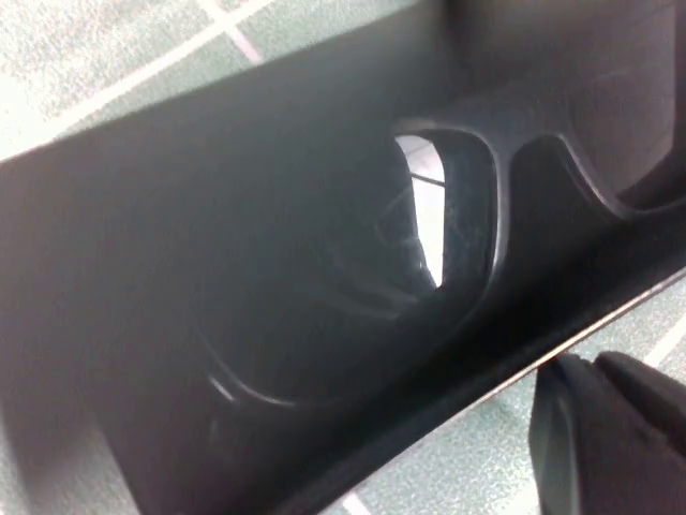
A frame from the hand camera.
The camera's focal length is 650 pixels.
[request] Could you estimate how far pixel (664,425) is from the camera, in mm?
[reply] approximately 87 mm
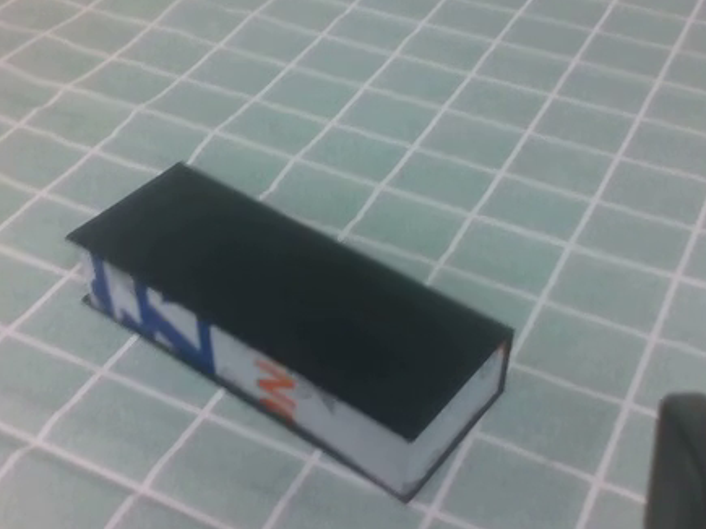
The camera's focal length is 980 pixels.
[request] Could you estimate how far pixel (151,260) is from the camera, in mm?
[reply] approximately 389 mm
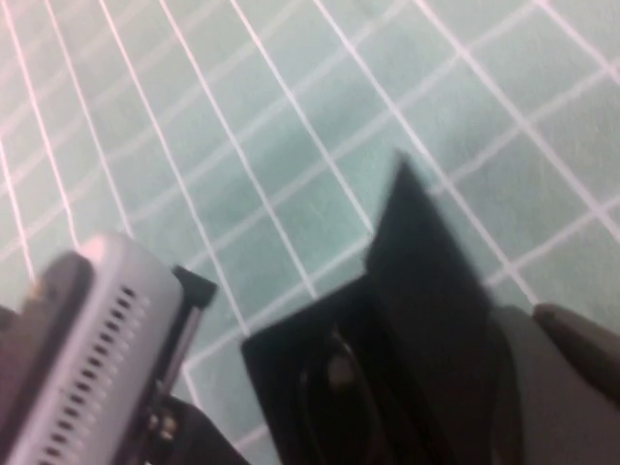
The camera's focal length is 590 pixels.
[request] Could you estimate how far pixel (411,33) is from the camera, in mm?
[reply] approximately 300 mm
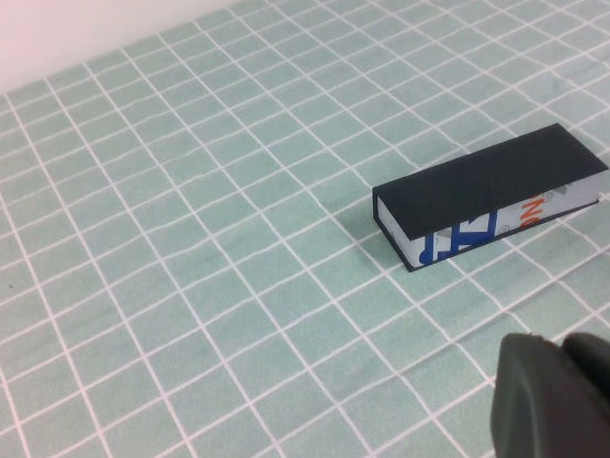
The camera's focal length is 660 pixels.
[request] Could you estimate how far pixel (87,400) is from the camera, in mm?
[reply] approximately 447 mm
